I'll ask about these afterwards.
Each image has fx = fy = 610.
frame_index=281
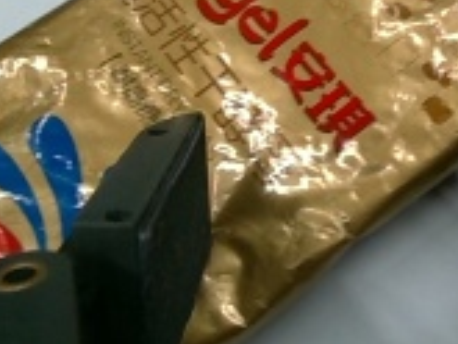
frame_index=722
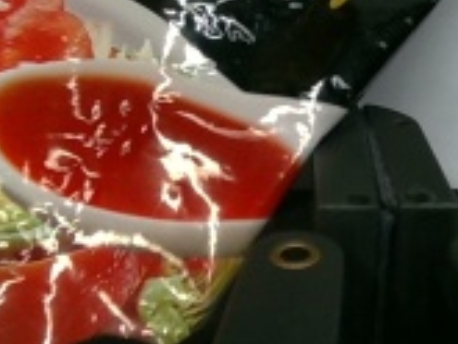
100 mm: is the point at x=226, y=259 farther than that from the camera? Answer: no
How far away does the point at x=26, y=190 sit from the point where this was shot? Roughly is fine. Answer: It's roughly 87 mm from the lens.
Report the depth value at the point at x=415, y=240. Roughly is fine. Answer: About 76 mm.
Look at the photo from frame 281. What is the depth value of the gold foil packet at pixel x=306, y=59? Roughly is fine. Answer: The camera is 110 mm from the gold foil packet at pixel x=306, y=59.
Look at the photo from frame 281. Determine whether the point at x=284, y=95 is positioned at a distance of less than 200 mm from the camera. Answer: yes
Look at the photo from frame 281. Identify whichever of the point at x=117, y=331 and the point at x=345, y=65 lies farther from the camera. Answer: The point at x=345, y=65 is deeper.
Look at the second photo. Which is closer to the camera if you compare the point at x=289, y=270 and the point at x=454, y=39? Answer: Going with the point at x=289, y=270.
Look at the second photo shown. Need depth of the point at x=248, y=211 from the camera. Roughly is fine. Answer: 83 mm, roughly.
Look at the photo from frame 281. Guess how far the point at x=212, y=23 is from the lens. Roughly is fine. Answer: Maybe 118 mm.
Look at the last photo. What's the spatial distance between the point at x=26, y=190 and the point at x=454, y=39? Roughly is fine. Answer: About 94 mm, straight-line.
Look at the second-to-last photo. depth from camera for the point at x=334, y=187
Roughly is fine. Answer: 101 mm.
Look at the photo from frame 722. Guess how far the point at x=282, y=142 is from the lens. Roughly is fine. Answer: The camera is 85 mm from the point at x=282, y=142.
